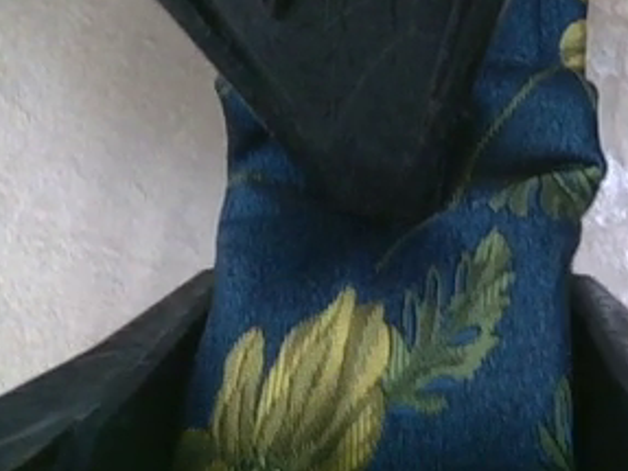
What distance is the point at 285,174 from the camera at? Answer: About 11.9 centimetres.
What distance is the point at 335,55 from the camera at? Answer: About 9.4 centimetres.
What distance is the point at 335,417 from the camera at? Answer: About 11.1 centimetres.
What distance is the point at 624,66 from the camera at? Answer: About 16.3 centimetres.
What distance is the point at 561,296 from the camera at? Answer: About 11.4 centimetres.
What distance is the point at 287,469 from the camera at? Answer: About 11.2 centimetres.
